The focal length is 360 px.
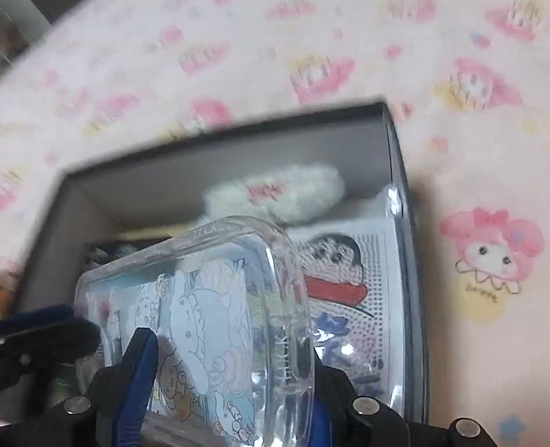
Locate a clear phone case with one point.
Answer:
(218,329)

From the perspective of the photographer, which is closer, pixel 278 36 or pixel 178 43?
pixel 278 36

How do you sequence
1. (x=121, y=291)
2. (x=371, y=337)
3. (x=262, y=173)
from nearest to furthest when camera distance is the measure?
(x=121, y=291) < (x=371, y=337) < (x=262, y=173)

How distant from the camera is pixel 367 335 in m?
0.20

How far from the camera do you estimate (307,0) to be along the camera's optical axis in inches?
20.49

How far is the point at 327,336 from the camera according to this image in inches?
8.23

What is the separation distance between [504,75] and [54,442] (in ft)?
1.46

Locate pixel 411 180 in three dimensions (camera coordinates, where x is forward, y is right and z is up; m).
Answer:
(0.284, 0.115, 0.036)

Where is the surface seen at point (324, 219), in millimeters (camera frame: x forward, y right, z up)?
(257, 35, 3)

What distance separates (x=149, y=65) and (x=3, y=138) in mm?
338

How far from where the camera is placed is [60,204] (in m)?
0.29

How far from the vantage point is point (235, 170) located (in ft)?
0.93

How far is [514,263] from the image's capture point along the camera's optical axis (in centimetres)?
21.7

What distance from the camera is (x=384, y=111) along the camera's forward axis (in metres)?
0.22

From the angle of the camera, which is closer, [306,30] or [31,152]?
[306,30]

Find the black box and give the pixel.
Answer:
[398,218]

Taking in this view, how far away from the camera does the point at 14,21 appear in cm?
174.4

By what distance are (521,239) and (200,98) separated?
0.40 m

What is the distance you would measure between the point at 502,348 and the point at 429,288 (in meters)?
0.07
